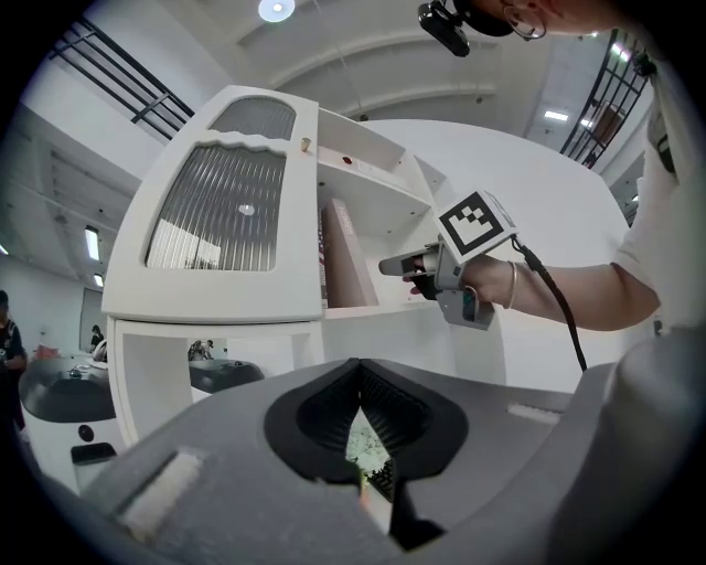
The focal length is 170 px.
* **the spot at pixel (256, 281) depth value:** 185 mm
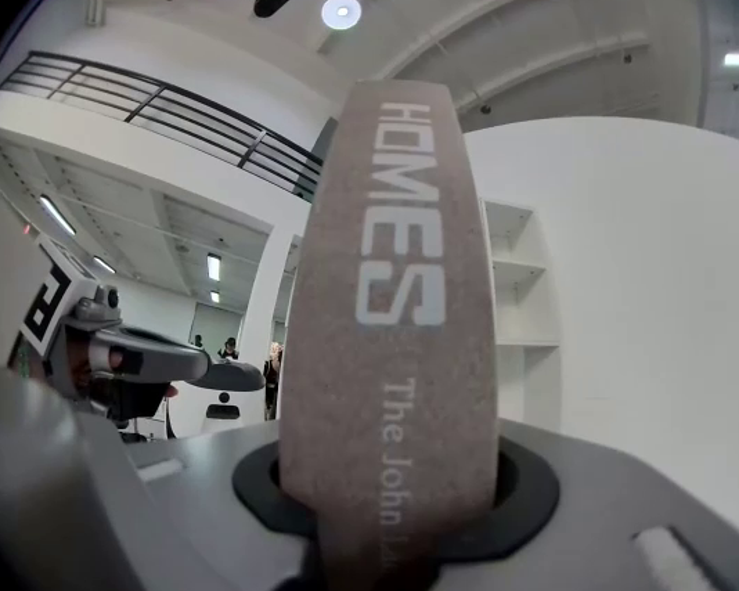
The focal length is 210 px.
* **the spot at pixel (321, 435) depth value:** 54 mm
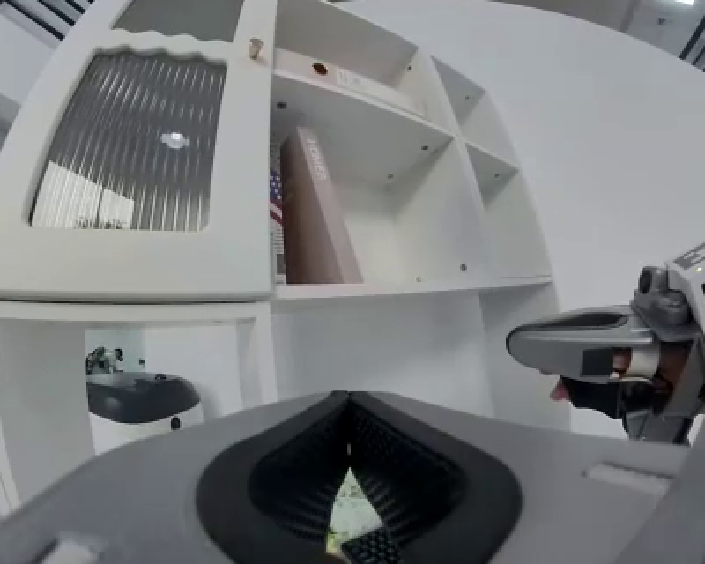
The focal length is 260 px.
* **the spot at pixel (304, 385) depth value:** 621 mm
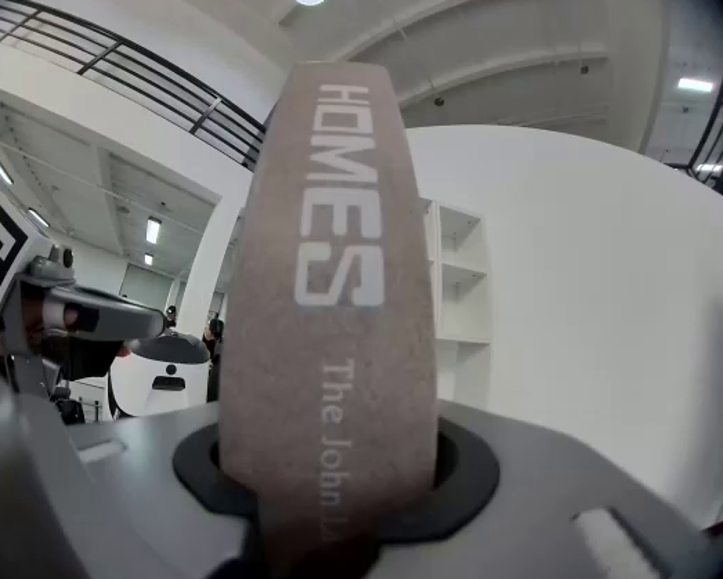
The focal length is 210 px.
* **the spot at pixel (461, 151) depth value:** 1389 mm
